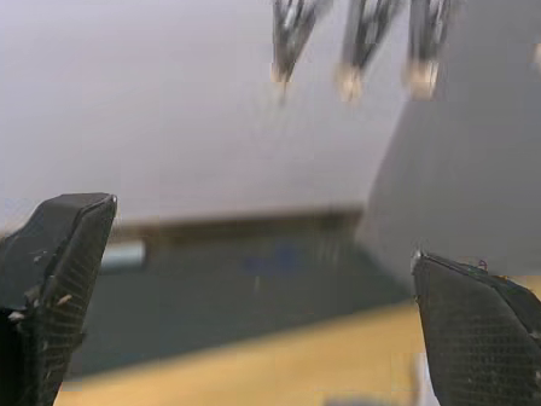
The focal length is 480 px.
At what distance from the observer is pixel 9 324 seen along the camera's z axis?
0.197 ft

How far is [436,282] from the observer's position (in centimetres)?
10.2

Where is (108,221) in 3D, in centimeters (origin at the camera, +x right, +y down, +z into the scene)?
(-3.1, 0.4, 9.0)

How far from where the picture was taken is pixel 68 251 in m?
0.069

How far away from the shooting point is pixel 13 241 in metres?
0.070

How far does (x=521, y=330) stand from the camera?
0.244 ft

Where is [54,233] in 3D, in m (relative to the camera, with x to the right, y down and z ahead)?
(-0.034, 0.005, 0.072)

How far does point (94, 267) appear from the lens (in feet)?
0.277

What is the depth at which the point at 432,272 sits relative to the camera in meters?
0.104

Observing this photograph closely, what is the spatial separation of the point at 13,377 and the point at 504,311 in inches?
2.98

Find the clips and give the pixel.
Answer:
(358,12)

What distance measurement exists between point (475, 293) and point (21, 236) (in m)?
0.078

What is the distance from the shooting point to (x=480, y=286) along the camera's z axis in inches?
3.40

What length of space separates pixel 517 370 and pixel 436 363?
0.93 inches
